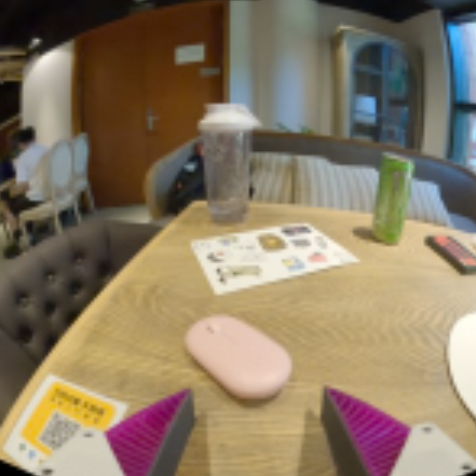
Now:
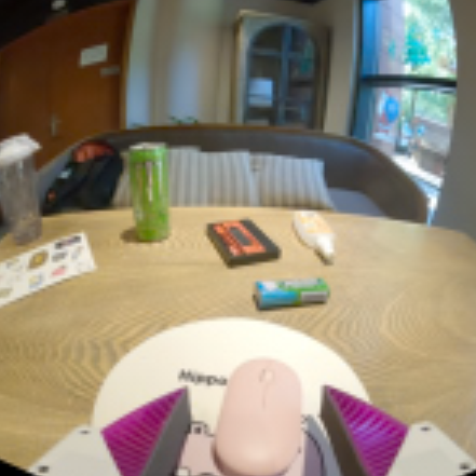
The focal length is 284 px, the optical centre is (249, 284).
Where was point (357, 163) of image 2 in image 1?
[466, 189]
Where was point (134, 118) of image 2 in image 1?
hidden
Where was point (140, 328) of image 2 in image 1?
[441, 316]
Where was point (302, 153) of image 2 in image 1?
[422, 176]
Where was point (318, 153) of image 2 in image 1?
[434, 177]
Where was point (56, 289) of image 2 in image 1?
[330, 275]
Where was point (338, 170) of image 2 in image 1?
[450, 194]
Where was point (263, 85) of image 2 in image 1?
[367, 102]
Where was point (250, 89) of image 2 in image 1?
[356, 104]
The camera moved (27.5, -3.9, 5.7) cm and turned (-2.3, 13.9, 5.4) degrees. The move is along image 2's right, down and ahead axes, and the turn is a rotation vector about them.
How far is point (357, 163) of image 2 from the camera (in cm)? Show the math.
Match in image 1: (466, 189)
Lens distortion: too large to triangulate
Depth ~ 135.6 cm
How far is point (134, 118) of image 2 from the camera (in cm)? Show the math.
Match in image 1: hidden, so can't triangulate
Depth ~ 225.5 cm
